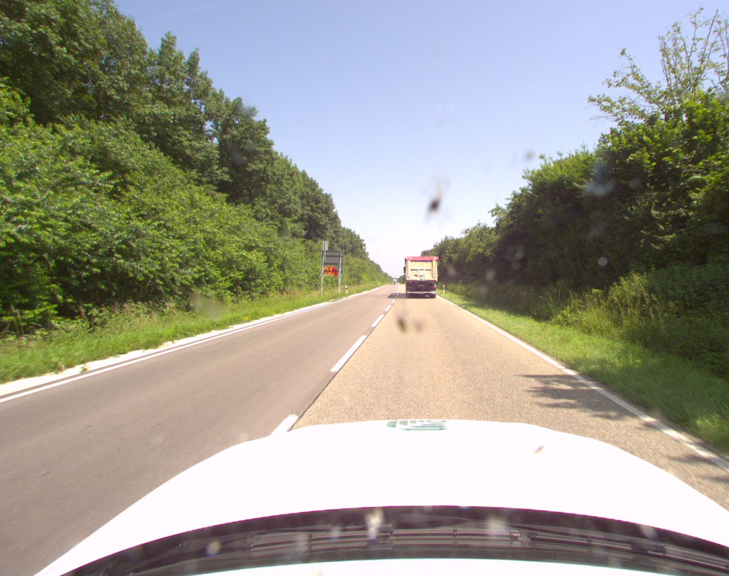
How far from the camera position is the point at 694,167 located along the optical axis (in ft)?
32.0

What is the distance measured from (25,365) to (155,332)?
3303 mm

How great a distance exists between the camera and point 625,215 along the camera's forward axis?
11499 millimetres

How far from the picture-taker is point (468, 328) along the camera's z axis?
1122 cm

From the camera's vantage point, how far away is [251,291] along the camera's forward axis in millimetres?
24141

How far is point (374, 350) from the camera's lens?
830 centimetres

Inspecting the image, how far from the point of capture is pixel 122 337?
9289 millimetres

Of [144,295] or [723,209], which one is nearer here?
[723,209]

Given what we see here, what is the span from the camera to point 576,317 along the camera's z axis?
36.1 feet

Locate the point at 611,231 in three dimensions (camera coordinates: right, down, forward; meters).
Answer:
(9.64, -2.17, 13.42)

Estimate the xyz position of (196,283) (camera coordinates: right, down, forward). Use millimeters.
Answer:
(-8058, -232, 19604)

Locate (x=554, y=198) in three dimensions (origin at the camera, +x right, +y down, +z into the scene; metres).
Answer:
(8.76, -4.08, 16.18)

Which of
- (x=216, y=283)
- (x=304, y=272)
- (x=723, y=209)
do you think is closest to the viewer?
(x=723, y=209)

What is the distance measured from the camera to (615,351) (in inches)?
274

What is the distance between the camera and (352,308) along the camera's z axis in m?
20.1

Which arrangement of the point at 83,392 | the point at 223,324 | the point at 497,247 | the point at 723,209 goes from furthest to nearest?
the point at 497,247
the point at 223,324
the point at 723,209
the point at 83,392

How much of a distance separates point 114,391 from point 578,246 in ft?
54.1

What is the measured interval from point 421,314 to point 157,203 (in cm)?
1227

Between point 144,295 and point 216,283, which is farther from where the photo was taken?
point 216,283

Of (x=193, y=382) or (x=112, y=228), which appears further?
(x=112, y=228)

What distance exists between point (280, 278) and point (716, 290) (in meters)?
25.6

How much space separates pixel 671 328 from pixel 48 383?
1058cm

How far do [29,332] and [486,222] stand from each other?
4410 centimetres
